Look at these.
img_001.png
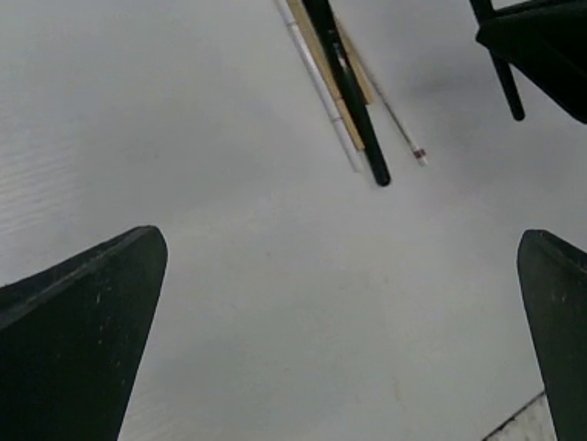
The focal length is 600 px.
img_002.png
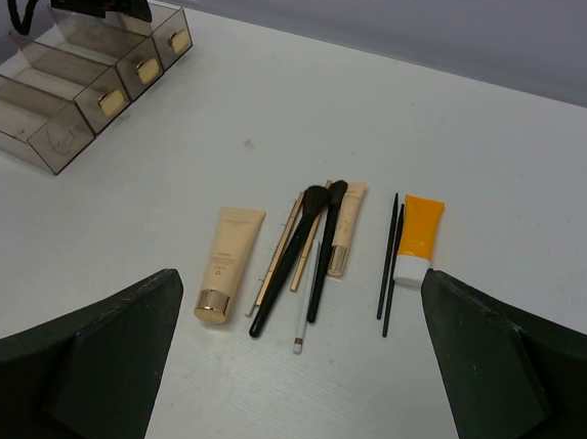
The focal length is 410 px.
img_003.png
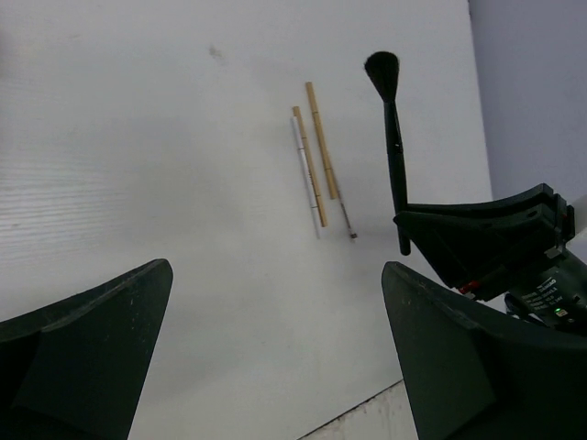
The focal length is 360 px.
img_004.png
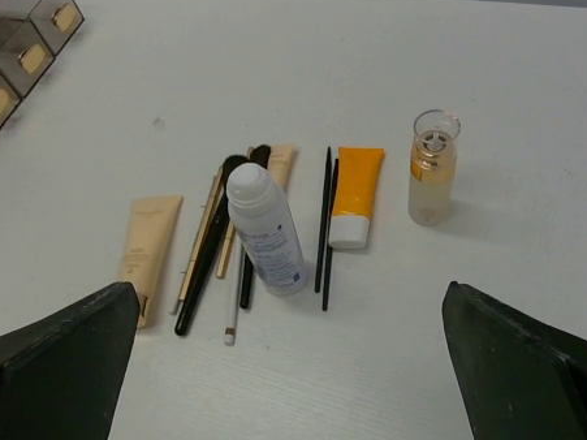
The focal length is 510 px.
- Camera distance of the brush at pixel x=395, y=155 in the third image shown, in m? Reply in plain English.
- Depth: 0.315 metres.
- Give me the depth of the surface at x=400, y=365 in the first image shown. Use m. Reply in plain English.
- Maybe 0.429 metres.
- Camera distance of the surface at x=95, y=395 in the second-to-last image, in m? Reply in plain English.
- Somewhere near 0.092 metres.
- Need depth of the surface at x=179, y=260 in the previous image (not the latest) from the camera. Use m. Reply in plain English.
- 0.339 metres, roughly.
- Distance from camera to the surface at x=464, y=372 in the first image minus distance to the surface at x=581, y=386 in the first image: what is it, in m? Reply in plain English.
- Around 0.349 metres deeper.
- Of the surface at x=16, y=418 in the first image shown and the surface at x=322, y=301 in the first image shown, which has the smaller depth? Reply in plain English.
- The closer one is the surface at x=16, y=418 in the first image shown.
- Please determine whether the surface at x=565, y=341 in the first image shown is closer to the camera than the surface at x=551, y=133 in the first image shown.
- Yes
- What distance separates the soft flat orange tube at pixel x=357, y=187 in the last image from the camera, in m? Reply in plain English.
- 0.483 metres from the camera.
